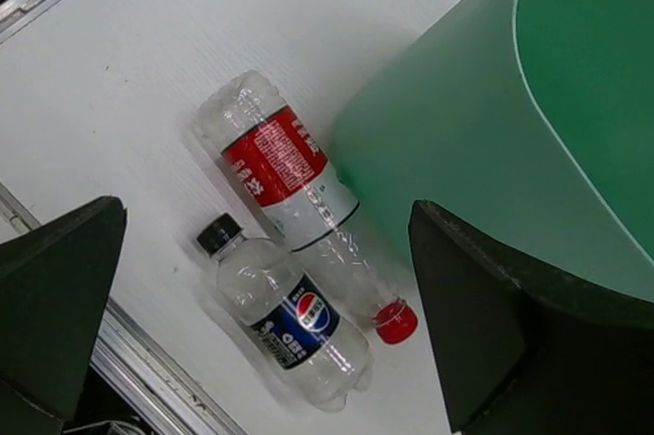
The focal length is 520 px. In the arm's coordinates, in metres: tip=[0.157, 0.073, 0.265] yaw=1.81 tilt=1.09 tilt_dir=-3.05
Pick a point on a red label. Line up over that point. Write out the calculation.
Red label: at (275, 159)
Going straight down, the gripper lands at: (188, 234)
Gap right in the image ≈ 0.054 m
Gap up in the image ≈ 0.051 m
Image right, in the arm's axes = (cos(yaw), sin(yaw)) = (cos(1.81), sin(1.81)) = (-0.237, 0.972)
Image up, in the arm's axes = (-sin(yaw), cos(yaw)) = (-0.972, -0.237)
Move = gap right * image right + gap up * image up = 0.054 * (-0.237, 0.972) + 0.051 * (-0.972, -0.237) = (-0.062, 0.040) m
Goal = tip + move = (0.157, 0.073) + (-0.062, 0.040) = (0.095, 0.113) m
Distance to move = sqrt((-0.062)^2 + 0.040^2) = 0.074 m
Already lined up (within 0.02 m)? 0.074 >= 0.02, so no
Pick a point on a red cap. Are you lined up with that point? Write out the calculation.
Red cap: at (395, 321)
Going straight down, the gripper lands at: (188, 234)
Gap right in the image ≈ 0.151 m
Gap up in the image ≈ -0.064 m
Image right, in the arm's axes = (cos(yaw), sin(yaw)) = (cos(1.81), sin(1.81)) = (-0.237, 0.972)
Image up, in the arm's axes = (-sin(yaw), cos(yaw)) = (-0.972, -0.237)
Move = gap right * image right + gap up * image up = 0.151 * (-0.237, 0.972) + (-0.064) * (-0.972, -0.237) = (0.026, 0.162) m
Goal = tip + move = (0.157, 0.073) + (0.026, 0.162) = (0.183, 0.235) m
Distance to move = sqrt(0.026^2 + 0.162^2) = 0.164 m
Lined up (within 0.02 m)? 0.164 >= 0.02, so no
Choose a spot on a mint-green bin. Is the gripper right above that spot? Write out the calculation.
Mint-green bin: at (598, 104)
Going straight down, the gripper lands at: (188, 234)
Gap right in the image ≈ 0.291 m
Gap up in the image ≈ 0.096 m
Image right, in the arm's axes = (cos(yaw), sin(yaw)) = (cos(1.81), sin(1.81)) = (-0.237, 0.972)
Image up, in the arm's axes = (-sin(yaw), cos(yaw)) = (-0.972, -0.237)
Move = gap right * image right + gap up * image up = 0.291 * (-0.237, 0.972) + 0.096 * (-0.972, -0.237) = (-0.162, 0.260) m
Goal = tip + move = (0.157, 0.073) + (-0.162, 0.260) = (-0.005, 0.333) m
Distance to move = sqrt((-0.162)^2 + 0.260^2) = 0.306 m
Lined up (within 0.02 m)? 0.306 >= 0.02, so no
